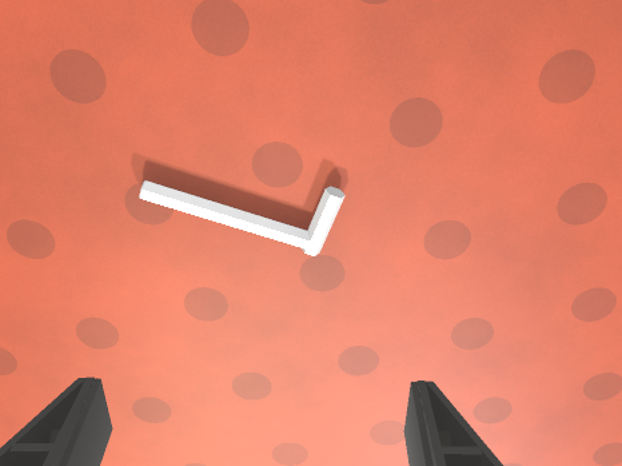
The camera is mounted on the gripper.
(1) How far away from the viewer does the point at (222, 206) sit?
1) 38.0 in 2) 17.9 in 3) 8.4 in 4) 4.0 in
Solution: 3
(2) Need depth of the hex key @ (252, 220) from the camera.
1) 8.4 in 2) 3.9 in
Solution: 1
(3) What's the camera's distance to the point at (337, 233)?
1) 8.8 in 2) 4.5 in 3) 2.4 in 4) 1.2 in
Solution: 1
